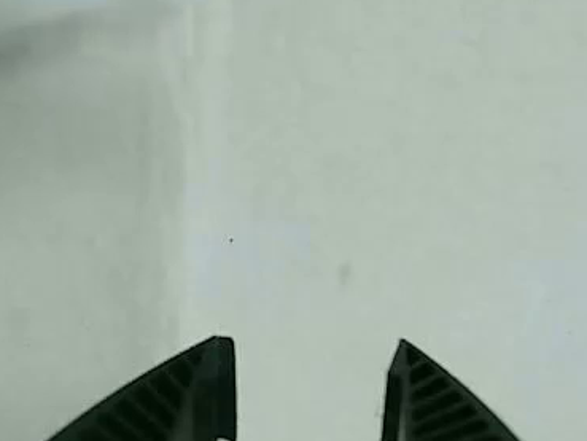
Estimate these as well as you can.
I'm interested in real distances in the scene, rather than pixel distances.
- Report the point-to-point distance between the spot at pixel (131, 346) and the spot at pixel (16, 309). Use a full sentence.
- Between the spot at pixel (131, 346) and the spot at pixel (16, 309), the distance is 3.4 cm.
- How far from the camera would you say the spot at pixel (69, 80) is? Use a full sentence.
- The range from the camera to the spot at pixel (69, 80) is 19.3 cm.
- Is the gap between the camera and the spot at pixel (131, 346) smaller than 12 cm? (Y/N)
- N.
- Can you tell how far the spot at pixel (182, 239) is from the camera? Use a full sentence.
- From the lens, the spot at pixel (182, 239) is about 20.4 cm away.
- What's the spatial distance between the spot at pixel (24, 374) and the spot at pixel (69, 80)? Use a full sentence.
- The spot at pixel (24, 374) and the spot at pixel (69, 80) sit about 8.4 cm from each other.
- What's the camera depth reading for the spot at pixel (24, 374)? Use a full sentence.
- The spot at pixel (24, 374) sits 20.3 cm from the camera.
